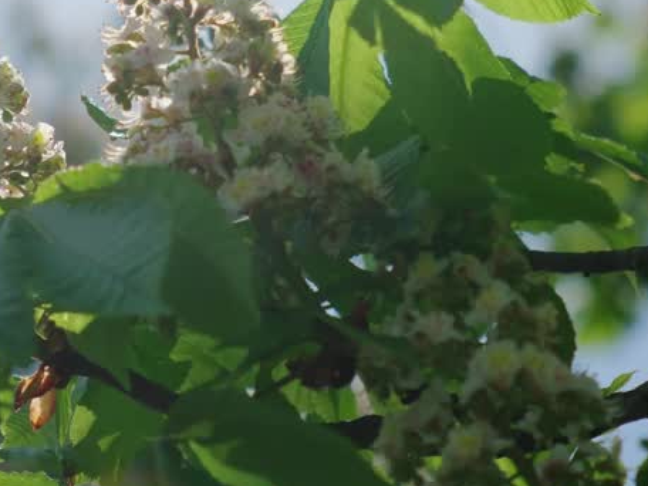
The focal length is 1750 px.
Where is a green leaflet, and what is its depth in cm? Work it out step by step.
Location: (138, 247)
Opposite edges: (3, 218), (252, 284)
Span in pixels = √((252 - 3)² + (284 - 218)²) = 258 px
Physical span ≈ 9.9 cm
Depth = focal length · physical span / span in pixels = 1750 · 9.9 / 258 = 67.2 cm
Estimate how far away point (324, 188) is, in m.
0.742
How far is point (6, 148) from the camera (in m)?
0.872
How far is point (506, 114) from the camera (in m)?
0.745
